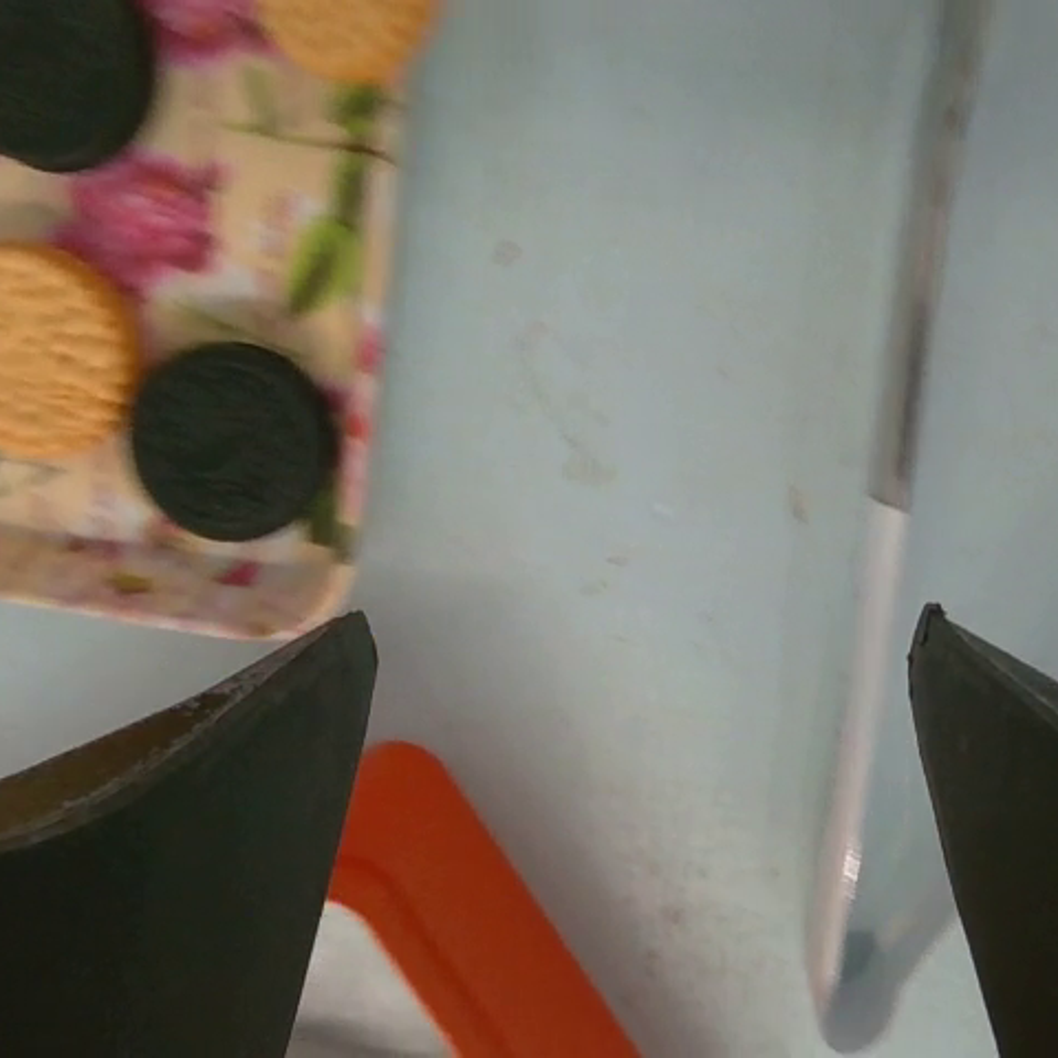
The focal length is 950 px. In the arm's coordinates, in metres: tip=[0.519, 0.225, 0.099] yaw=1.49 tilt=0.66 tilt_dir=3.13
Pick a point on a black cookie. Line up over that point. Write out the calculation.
Black cookie: at (230, 419)
Spot straight below the gripper: (658, 522)
Offset right in the image ≈ -0.094 m
Offset up in the image ≈ 0.026 m
Image right, in the arm's axes = (cos(yaw), sin(yaw)) = (cos(1.49), sin(1.49)) = (0.081, 0.997)
Image up, in the arm's axes = (-sin(yaw), cos(yaw)) = (-0.997, 0.081)
Move = offset right × image right + offset up × image up = -0.094 × (0.081, 0.997) + 0.026 × (-0.997, 0.081) = (-0.034, -0.092) m
Goal = tip + move = (0.519, 0.225) + (-0.034, -0.092) = (0.485, 0.133) m
Distance to move = √((-0.034)² + (-0.092)²) = 0.098 m
Lined up before the move (within 0.02 m)? 0.098 ≥ 0.02, so no
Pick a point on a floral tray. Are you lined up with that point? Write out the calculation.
Floral tray: at (234, 219)
Spot straight below the gripper: (658, 522)
Offset right in the image ≈ -0.094 m
Offset up in the image ≈ 0.070 m
Image right, in the arm's axes = (cos(yaw), sin(yaw)) = (cos(1.49), sin(1.49)) = (0.081, 0.997)
Image up, in the arm's axes = (-sin(yaw), cos(yaw)) = (-0.997, 0.081)
Move = offset right × image right + offset up × image up = -0.094 × (0.081, 0.997) + 0.070 × (-0.997, 0.081) = (-0.077, -0.088) m
Goal = tip + move = (0.519, 0.225) + (-0.077, -0.088) = (0.442, 0.137) m
Distance to move = √((-0.077)² + (-0.088)²) = 0.117 m
Lined up (within 0.02 m)? 0.117 ≥ 0.02, so no
